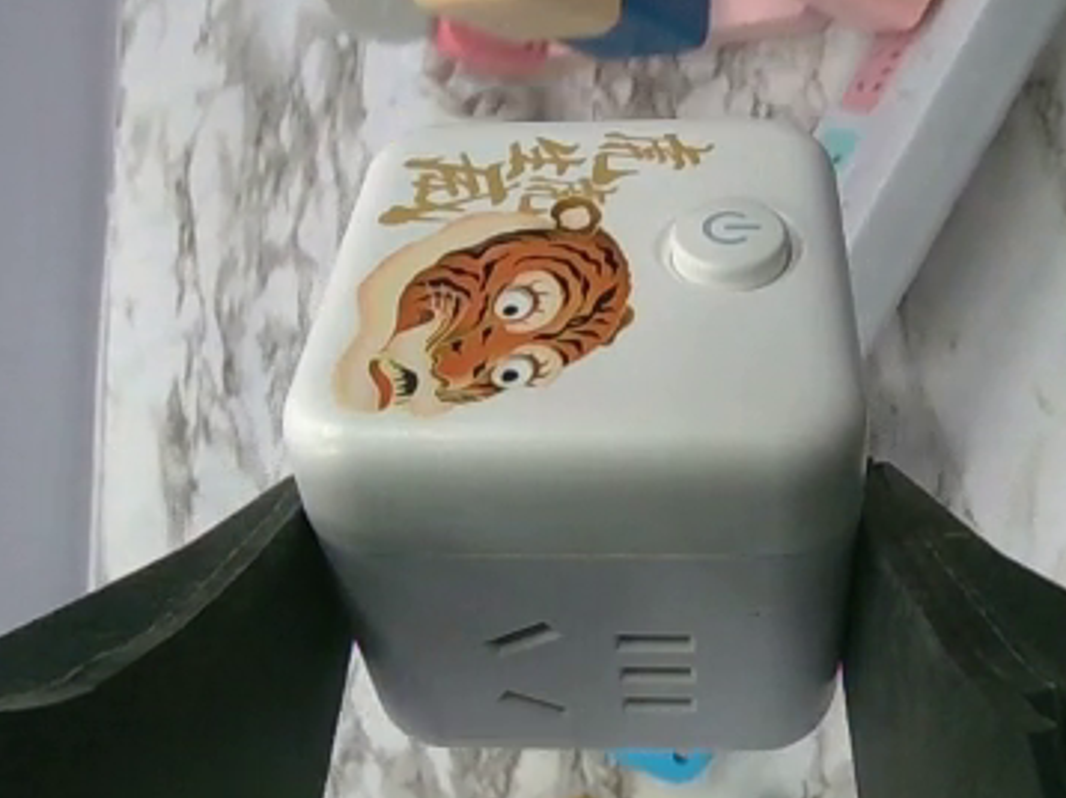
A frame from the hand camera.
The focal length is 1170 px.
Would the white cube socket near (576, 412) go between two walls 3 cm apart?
No
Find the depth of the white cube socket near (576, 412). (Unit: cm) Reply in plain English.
Its depth is about 10.7 cm.
